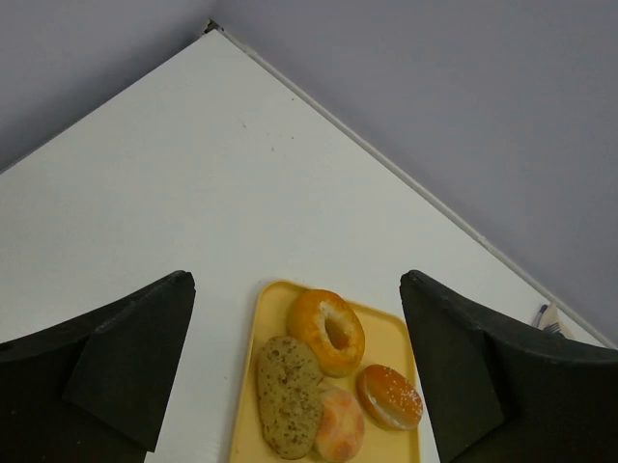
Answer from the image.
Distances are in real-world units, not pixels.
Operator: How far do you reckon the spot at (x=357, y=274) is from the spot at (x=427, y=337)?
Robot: 38.9cm
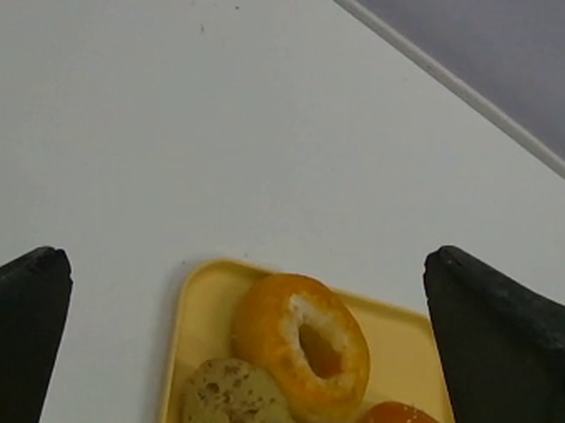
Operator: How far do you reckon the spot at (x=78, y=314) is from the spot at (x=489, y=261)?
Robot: 35.7cm
